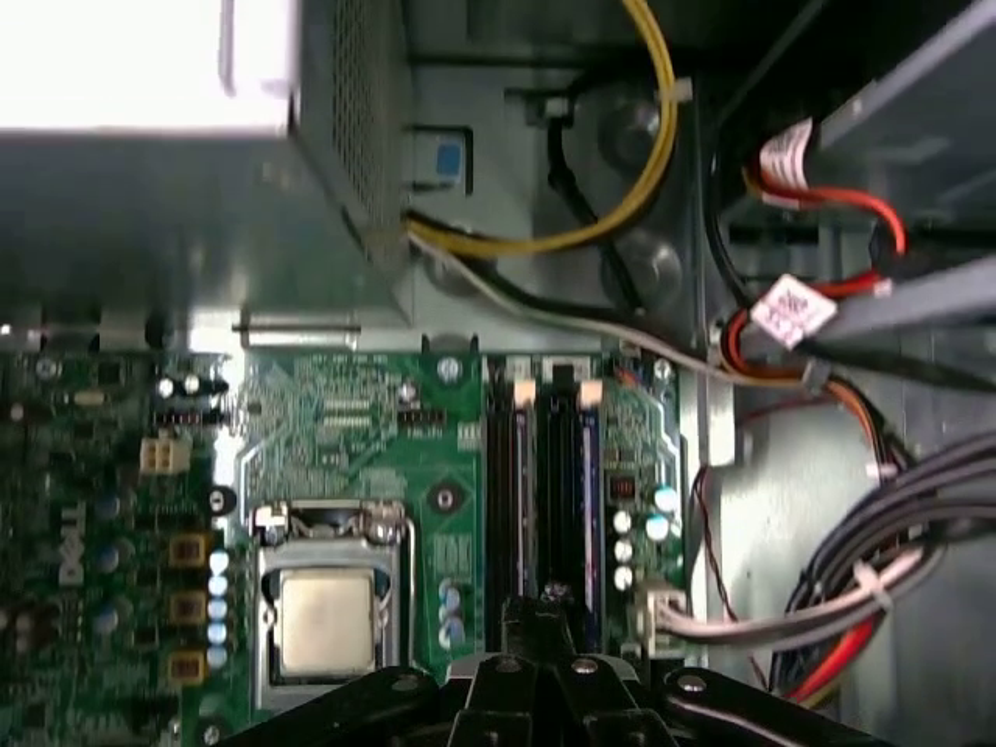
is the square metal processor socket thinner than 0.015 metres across no
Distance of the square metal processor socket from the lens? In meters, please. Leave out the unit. 0.196
